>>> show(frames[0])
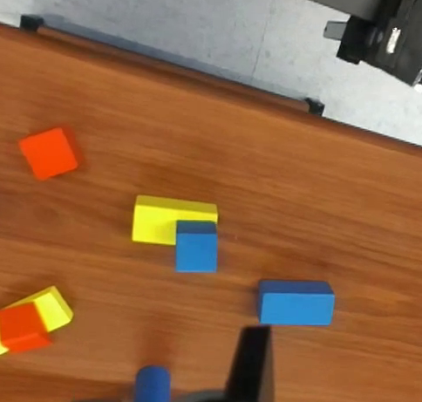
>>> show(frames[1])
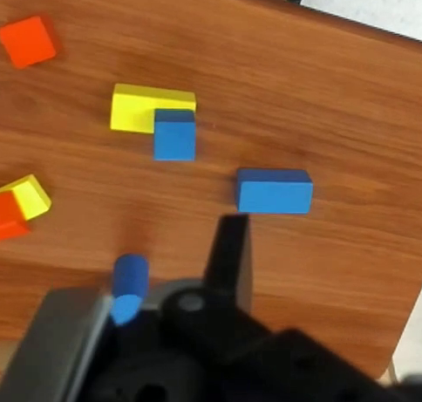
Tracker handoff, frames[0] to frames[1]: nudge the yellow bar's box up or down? up
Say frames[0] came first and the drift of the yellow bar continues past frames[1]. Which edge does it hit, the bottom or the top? the top
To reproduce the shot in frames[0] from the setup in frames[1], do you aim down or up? up
